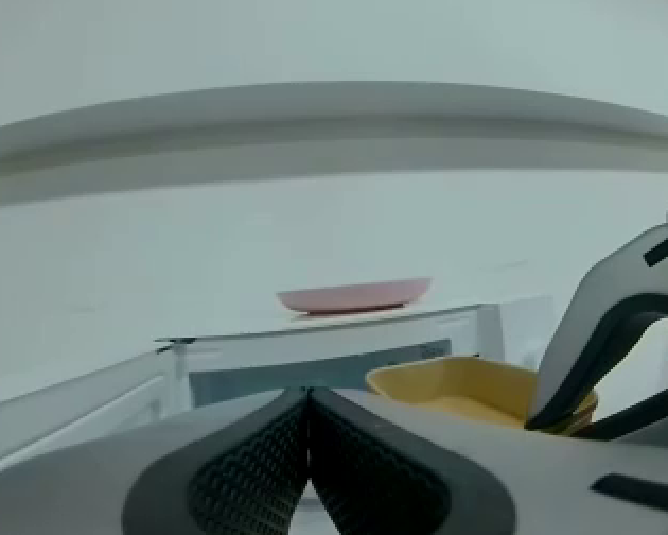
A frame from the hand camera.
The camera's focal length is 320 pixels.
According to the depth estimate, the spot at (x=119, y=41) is 54.9 cm from the camera.
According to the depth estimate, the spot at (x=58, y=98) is 52.6 cm from the camera.
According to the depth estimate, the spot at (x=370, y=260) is 77.1 cm from the camera.
